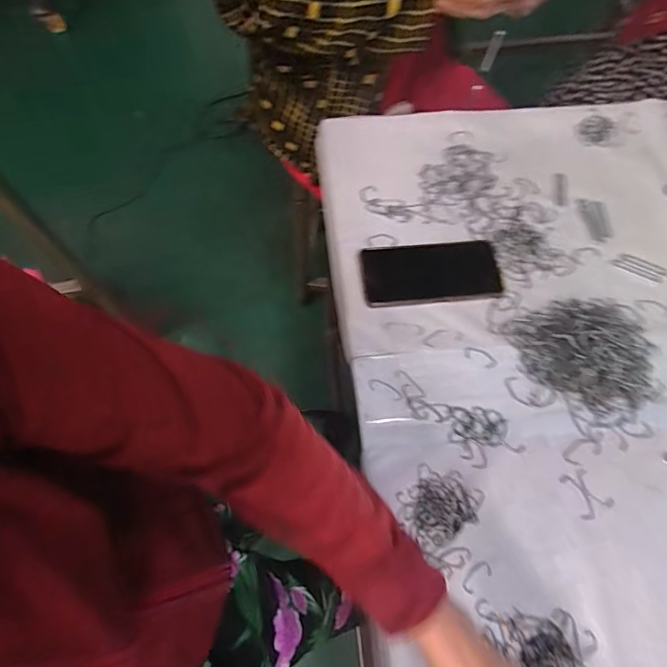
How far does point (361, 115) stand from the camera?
0.656 metres

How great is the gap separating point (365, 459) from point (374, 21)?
0.501m

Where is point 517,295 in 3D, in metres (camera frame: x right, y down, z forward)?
(0.220, -0.045, 0.535)

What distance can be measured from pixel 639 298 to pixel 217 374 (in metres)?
0.510

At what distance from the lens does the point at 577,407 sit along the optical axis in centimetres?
48.3

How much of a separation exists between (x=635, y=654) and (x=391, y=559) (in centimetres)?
27.8

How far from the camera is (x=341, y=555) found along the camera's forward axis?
1.008 ft

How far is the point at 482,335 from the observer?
51.3 centimetres

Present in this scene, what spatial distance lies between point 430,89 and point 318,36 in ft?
1.163

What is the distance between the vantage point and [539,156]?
62.5 centimetres

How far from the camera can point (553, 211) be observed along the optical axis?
1.937 ft

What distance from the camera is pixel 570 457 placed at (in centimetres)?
46.1

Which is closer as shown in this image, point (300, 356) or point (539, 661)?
point (539, 661)

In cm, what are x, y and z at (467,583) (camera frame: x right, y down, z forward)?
(12.4, 23.0, 41.3)

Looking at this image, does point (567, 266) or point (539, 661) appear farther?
point (567, 266)

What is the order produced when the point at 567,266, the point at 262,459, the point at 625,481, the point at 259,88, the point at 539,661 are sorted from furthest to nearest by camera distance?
the point at 259,88, the point at 567,266, the point at 625,481, the point at 539,661, the point at 262,459

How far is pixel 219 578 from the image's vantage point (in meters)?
0.389

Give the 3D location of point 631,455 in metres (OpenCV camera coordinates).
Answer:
(0.308, 0.126, 0.464)

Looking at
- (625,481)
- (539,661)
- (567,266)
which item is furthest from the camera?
(567,266)

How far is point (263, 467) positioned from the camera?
0.313 metres

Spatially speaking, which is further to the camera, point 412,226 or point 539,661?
point 412,226

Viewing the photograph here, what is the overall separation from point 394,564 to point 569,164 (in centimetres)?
57.7

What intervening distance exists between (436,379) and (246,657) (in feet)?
1.206
